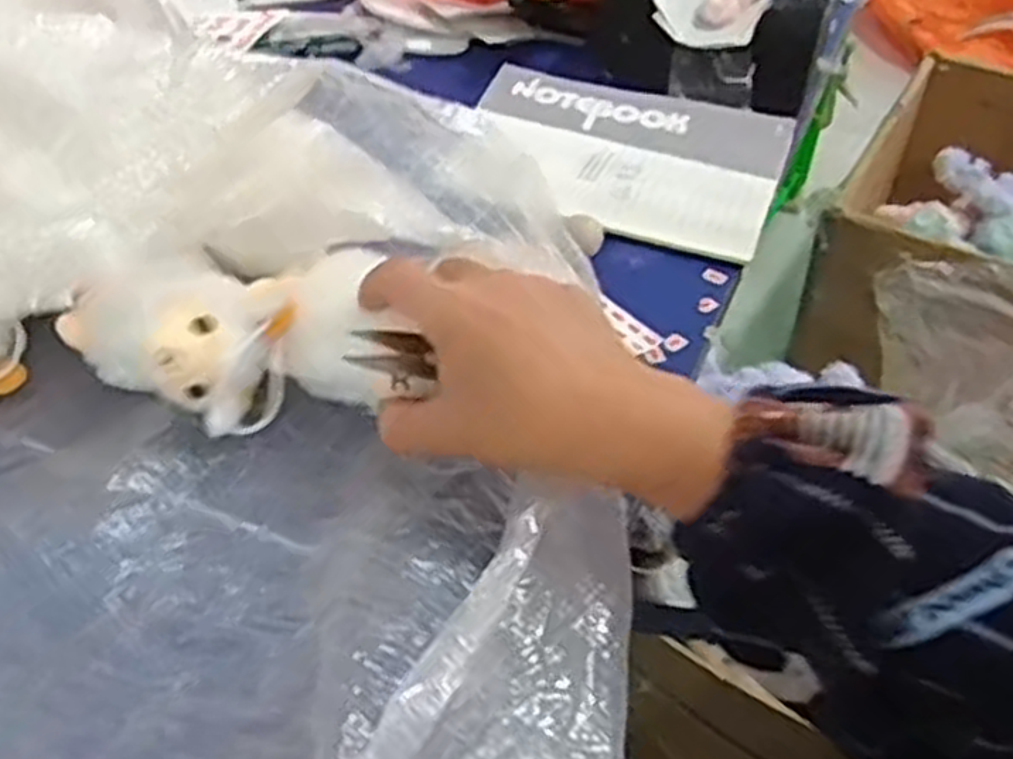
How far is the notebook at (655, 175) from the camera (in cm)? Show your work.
Endpoints: (478, 109), (780, 181)
Physical span ≈ 19.5 cm
Span in the image = √((780 - 478)² + (181 - 109)²) = 310 px
Focal length ≈ 1050 px
Depth = focal length × physical span / span in the image = 1050 × 19.5 / 310 = 66.0 cm
